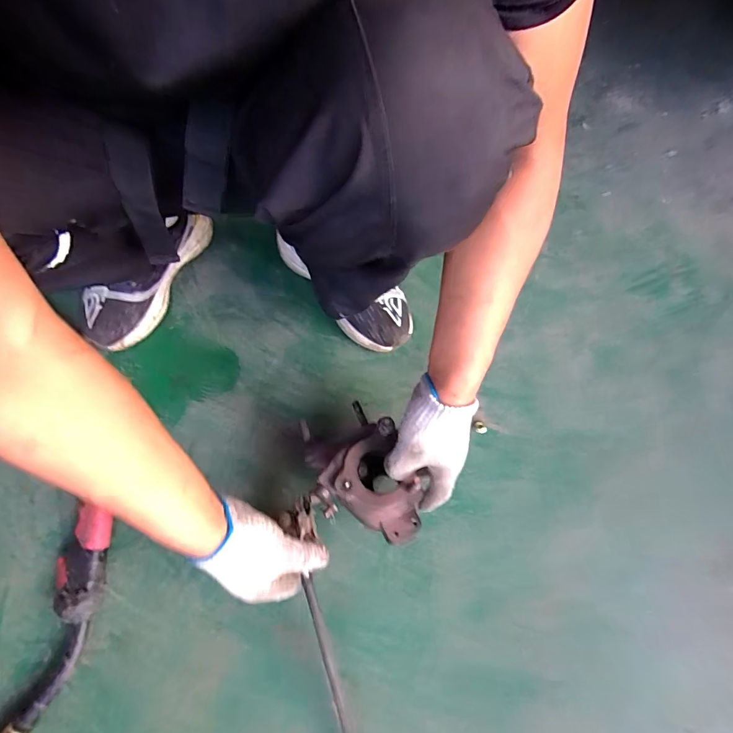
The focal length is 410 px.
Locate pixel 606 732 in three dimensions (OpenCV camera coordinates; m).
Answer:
(0.277, 0.421, 0.476)

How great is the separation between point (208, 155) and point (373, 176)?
195mm

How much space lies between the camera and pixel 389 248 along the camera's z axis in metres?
0.270

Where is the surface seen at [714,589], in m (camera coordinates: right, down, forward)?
(0.436, 0.279, 0.517)

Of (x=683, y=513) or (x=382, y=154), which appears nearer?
(x=382, y=154)

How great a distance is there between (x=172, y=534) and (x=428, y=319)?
0.458m

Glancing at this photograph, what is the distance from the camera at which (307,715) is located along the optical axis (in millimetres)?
476

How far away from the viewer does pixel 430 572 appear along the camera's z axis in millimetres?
537

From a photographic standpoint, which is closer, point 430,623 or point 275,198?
point 275,198

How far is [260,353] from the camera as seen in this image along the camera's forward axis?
24.86 inches

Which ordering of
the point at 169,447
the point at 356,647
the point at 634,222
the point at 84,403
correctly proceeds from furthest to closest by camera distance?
the point at 634,222, the point at 356,647, the point at 169,447, the point at 84,403

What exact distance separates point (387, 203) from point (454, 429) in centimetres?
27.6

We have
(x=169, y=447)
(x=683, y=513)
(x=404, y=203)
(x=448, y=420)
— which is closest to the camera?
(x=404, y=203)

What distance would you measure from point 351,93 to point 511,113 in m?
0.085

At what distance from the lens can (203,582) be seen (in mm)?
517

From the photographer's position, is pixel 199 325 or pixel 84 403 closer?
pixel 84 403

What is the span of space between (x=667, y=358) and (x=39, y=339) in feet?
2.538

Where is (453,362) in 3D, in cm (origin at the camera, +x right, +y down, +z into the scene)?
(8.7, -0.4, 41.3)

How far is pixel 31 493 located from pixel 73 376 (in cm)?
36.6

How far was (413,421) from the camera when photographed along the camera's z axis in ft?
1.418

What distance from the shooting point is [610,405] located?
0.612 meters

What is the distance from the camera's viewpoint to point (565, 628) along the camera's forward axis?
50.3 centimetres

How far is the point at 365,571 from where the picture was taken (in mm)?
533
